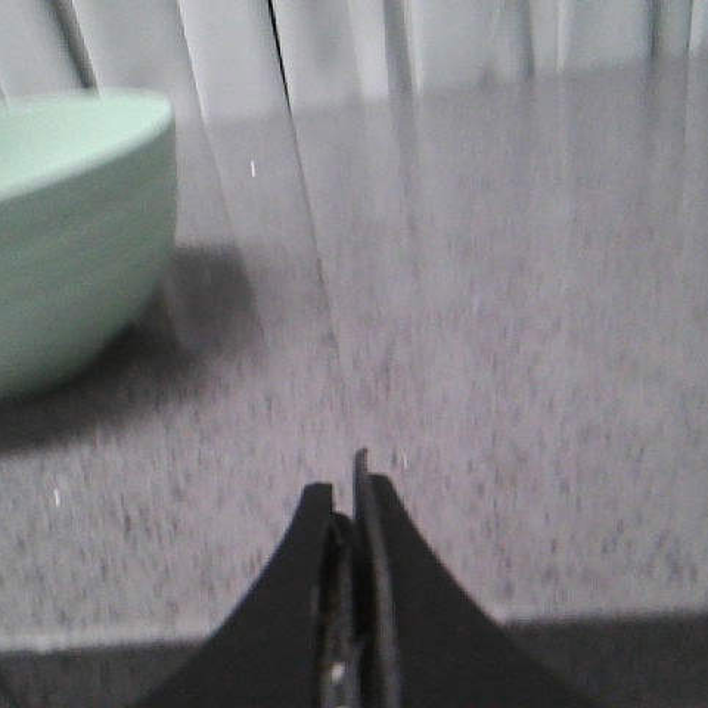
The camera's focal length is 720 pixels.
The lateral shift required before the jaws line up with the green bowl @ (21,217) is four inches to the left.
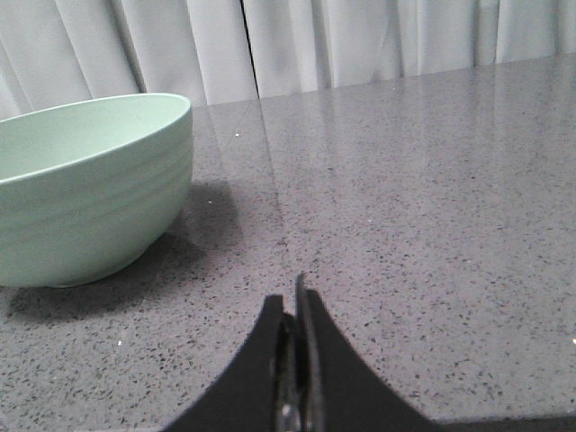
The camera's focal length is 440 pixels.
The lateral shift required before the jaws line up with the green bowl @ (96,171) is four inches to the left.
